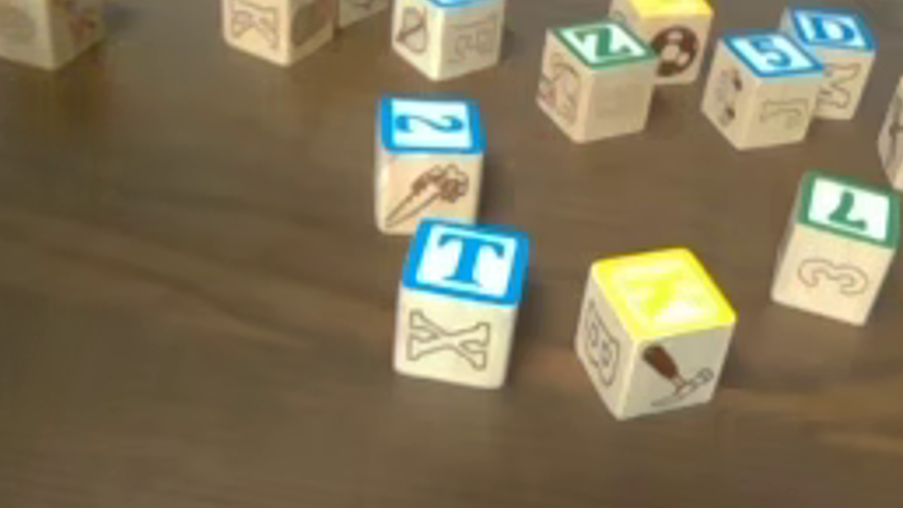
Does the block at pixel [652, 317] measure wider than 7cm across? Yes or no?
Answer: no
